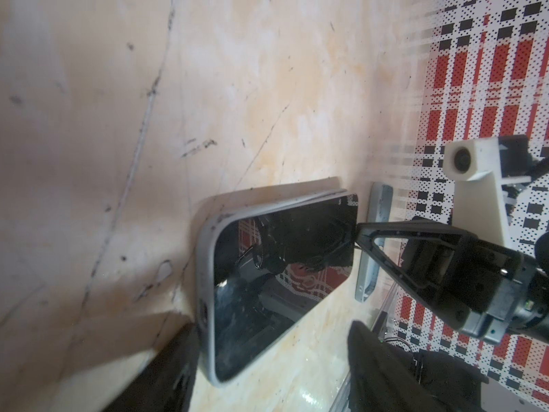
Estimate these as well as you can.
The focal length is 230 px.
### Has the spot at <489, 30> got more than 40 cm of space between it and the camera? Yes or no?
Yes.

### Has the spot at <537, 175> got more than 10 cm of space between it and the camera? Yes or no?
Yes.

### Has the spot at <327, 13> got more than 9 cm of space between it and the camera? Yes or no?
Yes.

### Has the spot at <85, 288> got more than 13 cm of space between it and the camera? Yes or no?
No.

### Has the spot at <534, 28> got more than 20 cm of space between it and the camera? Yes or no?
Yes.

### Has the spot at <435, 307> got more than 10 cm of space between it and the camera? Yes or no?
Yes.

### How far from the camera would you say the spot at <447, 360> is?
35.3 cm from the camera.

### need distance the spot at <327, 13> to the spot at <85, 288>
approx 17.9 cm

